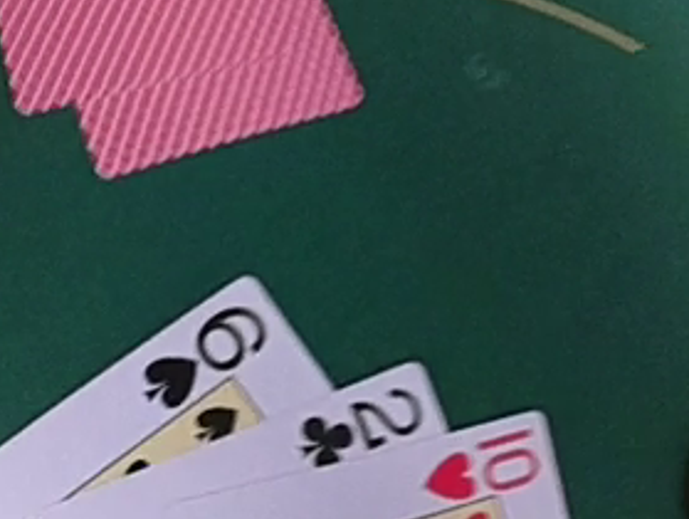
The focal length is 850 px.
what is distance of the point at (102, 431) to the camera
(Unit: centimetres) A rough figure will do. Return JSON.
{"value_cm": 16}
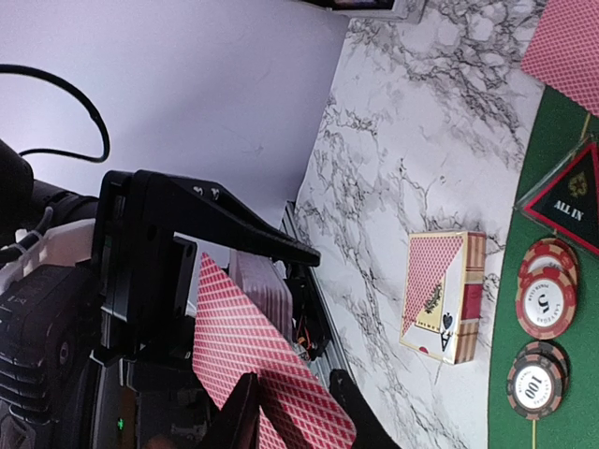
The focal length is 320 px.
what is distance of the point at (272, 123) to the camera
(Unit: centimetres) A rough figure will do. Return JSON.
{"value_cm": 56}
